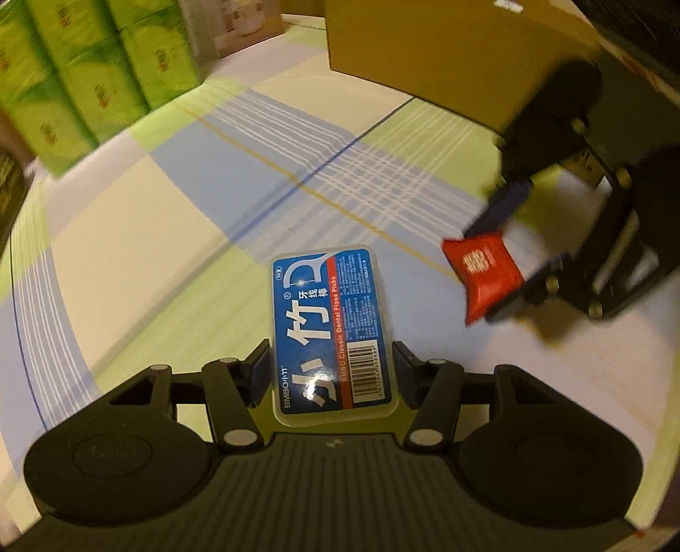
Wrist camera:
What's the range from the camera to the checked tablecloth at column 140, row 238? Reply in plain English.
It's 22.2 cm away.
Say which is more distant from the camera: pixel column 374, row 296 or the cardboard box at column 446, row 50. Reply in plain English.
The farther one is the cardboard box at column 446, row 50.
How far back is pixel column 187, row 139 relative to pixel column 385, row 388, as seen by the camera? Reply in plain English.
Close to 15.5 cm.
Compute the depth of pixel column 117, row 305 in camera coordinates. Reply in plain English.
Roughly 19.2 cm from the viewpoint.
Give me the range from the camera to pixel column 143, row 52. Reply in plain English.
Pixel column 143, row 52 sits about 26.3 cm away.
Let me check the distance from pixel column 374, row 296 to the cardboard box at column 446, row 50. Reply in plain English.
Straight line: 24.7 cm.
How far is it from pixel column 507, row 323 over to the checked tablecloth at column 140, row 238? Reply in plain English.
My estimate is 27.4 cm.
